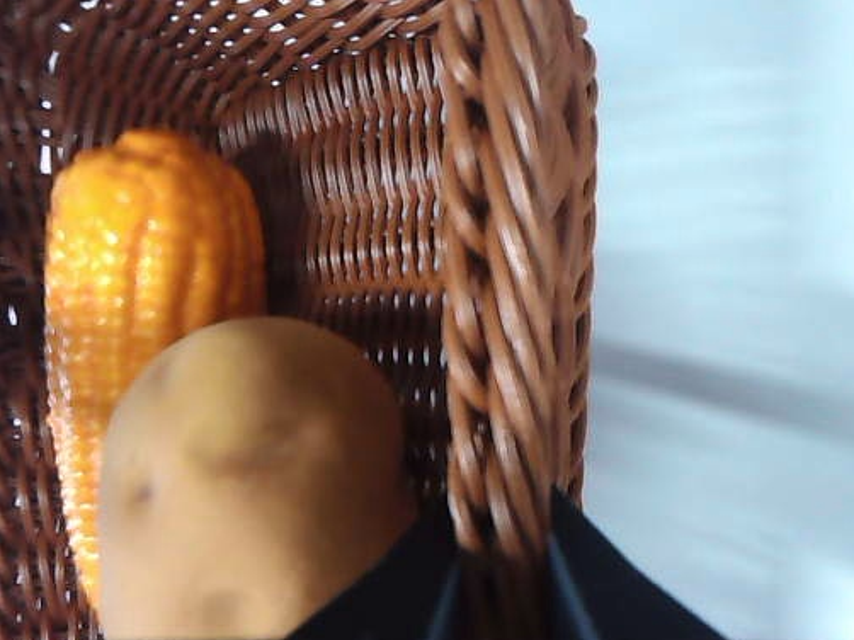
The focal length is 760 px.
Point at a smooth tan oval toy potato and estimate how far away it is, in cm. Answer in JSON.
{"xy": [249, 482], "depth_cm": 14.0}
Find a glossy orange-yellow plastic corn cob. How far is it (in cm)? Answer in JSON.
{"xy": [138, 285], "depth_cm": 18.7}
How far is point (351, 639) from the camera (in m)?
0.080
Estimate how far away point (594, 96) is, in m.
0.142
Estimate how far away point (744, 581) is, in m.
0.213
